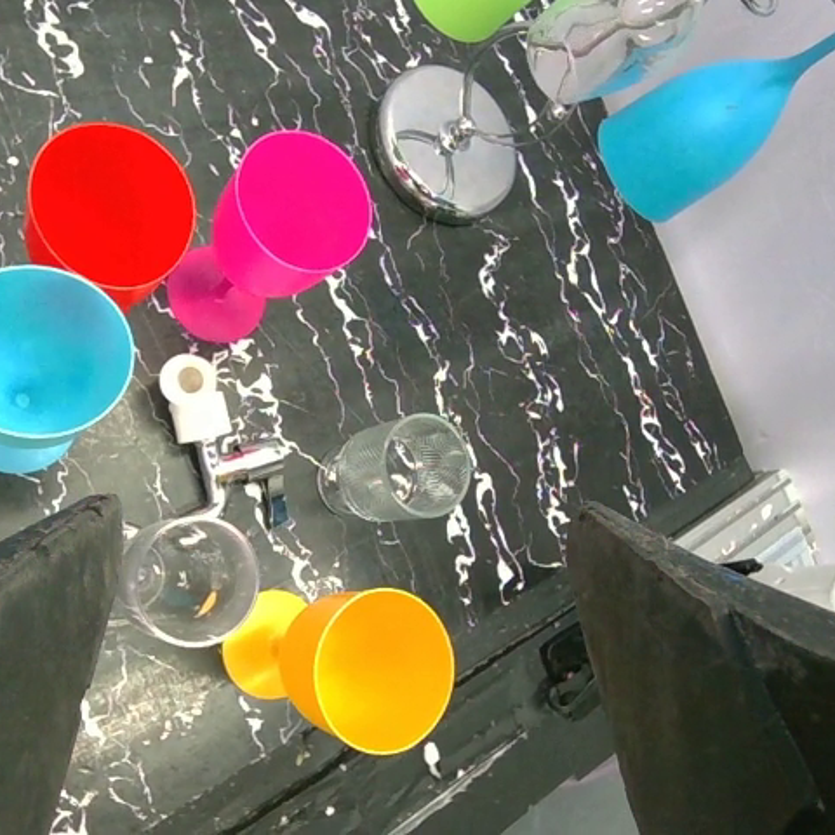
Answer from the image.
Q1. Measured horizontally, which is nearer the left border of the photo: the blue cup at [32, 340] or the pink cup at [293, 216]?
A1. the blue cup

Q2. In a horizontally mirrored copy of this shot, the pink cup at [293, 216] sits on which side of the blue cup at [32, 340], left or right?
A2. left

Q3. If a marble started at the red cup at [113, 216] and rolled straight toward the left edge of the photo, would it cross the photo's centre line?
A3. no

